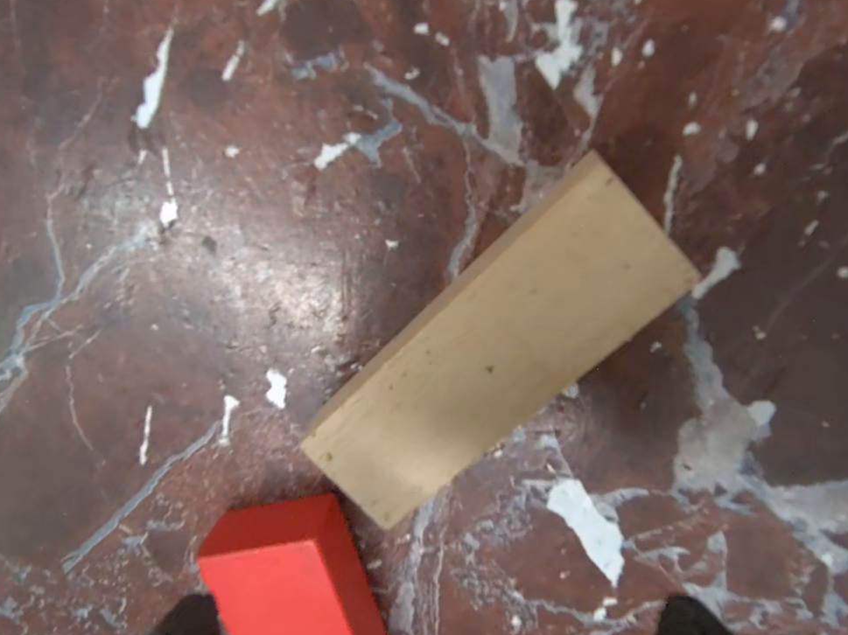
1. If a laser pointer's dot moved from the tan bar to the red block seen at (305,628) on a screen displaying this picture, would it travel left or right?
left
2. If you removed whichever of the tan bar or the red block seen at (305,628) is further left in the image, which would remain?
the tan bar
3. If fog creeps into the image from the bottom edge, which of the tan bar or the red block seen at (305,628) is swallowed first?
the red block
